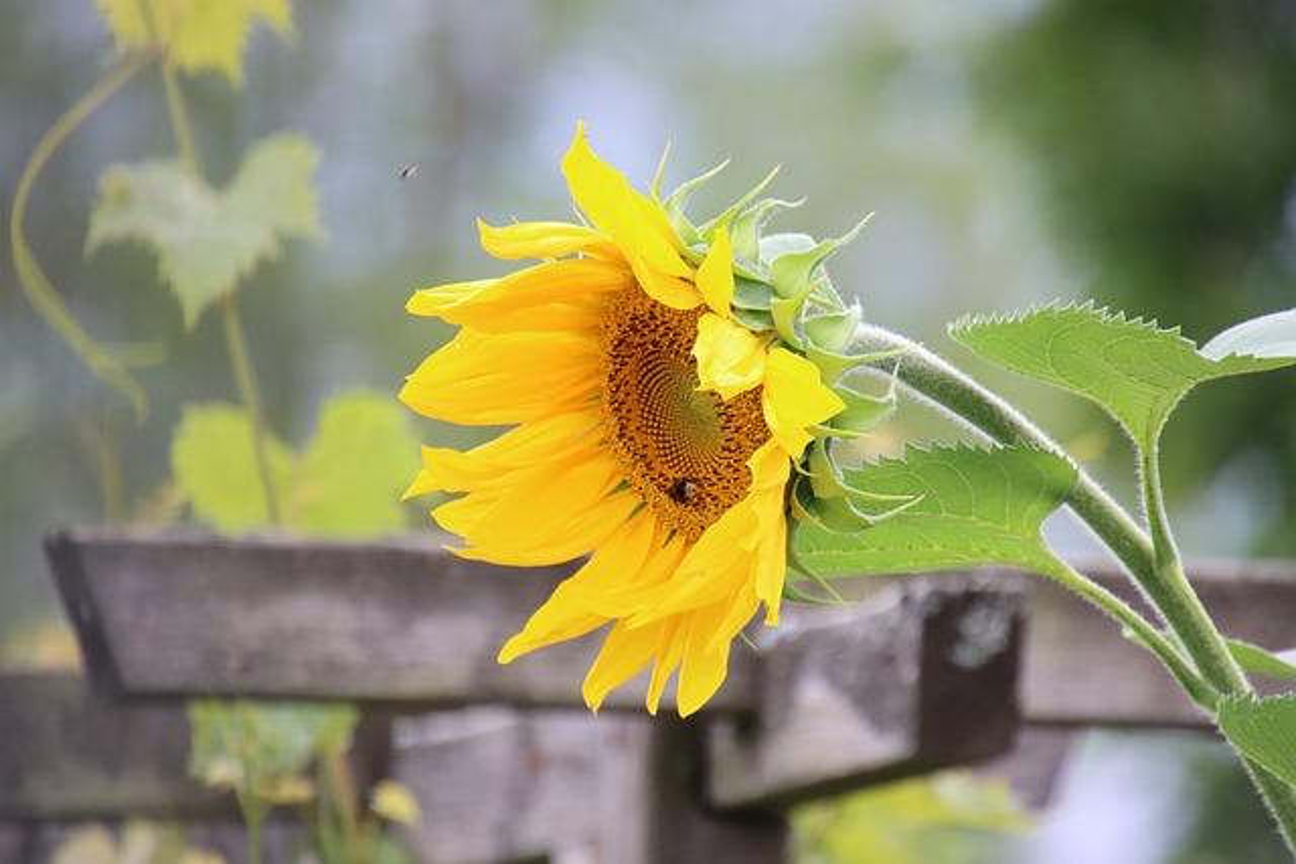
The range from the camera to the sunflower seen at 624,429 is 1073 millimeters.
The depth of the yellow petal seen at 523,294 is 1022 millimeters.
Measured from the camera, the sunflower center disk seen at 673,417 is 1057 millimeters away.
